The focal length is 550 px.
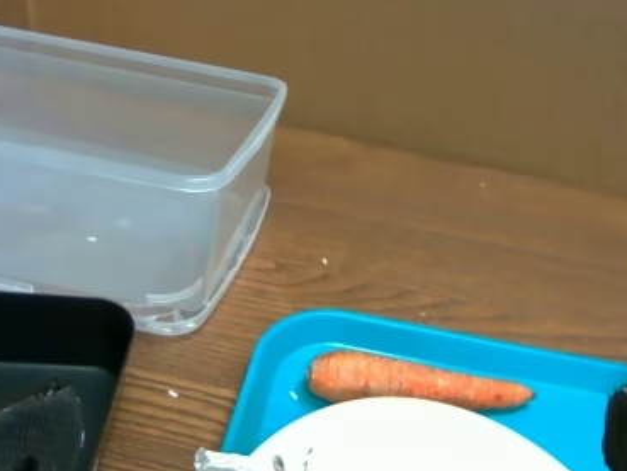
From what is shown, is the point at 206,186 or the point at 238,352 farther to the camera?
the point at 238,352

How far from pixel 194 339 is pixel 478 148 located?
1.290 ft

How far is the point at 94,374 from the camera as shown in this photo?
0.299 m

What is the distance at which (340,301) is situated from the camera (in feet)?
1.237

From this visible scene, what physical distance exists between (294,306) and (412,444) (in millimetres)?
123

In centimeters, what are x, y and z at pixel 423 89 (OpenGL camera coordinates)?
(11.6, 15.4, -56.9)

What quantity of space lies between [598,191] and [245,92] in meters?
0.403

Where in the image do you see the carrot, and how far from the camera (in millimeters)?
[420,380], 295 millimeters

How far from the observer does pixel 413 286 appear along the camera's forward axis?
0.399 meters

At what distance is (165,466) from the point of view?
26.4 centimetres

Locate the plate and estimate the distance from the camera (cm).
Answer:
[463,456], 27.3 cm

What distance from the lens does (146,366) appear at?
31.1cm

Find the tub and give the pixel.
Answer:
[56,158]

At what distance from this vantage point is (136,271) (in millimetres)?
318

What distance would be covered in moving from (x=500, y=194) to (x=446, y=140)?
93 mm

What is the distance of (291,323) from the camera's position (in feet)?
1.083

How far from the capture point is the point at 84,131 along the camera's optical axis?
1.544ft

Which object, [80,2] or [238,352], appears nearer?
[238,352]

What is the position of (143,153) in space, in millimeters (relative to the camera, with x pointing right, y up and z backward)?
(-142, 69, -470)

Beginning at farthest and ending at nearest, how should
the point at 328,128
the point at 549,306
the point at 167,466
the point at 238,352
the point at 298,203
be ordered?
the point at 328,128 → the point at 298,203 → the point at 549,306 → the point at 238,352 → the point at 167,466
